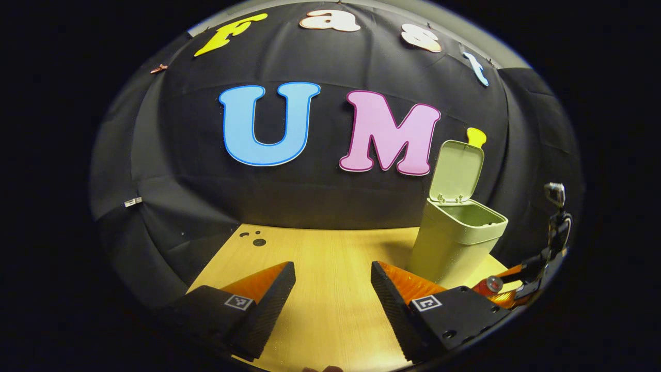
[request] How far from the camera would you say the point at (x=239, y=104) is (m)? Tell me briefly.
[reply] Somewhere near 0.374 m.
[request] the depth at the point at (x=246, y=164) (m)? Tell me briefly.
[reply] Maybe 0.466 m.
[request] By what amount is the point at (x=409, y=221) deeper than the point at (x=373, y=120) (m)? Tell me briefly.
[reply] About 0.208 m.
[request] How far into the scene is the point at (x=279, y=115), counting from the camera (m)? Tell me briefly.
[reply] Somewhere near 0.412 m.
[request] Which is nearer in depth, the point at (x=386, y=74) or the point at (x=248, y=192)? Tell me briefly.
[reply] It looks like the point at (x=386, y=74) is nearer.
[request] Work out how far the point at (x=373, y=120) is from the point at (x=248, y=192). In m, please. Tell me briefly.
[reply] Straight line: 0.502 m.
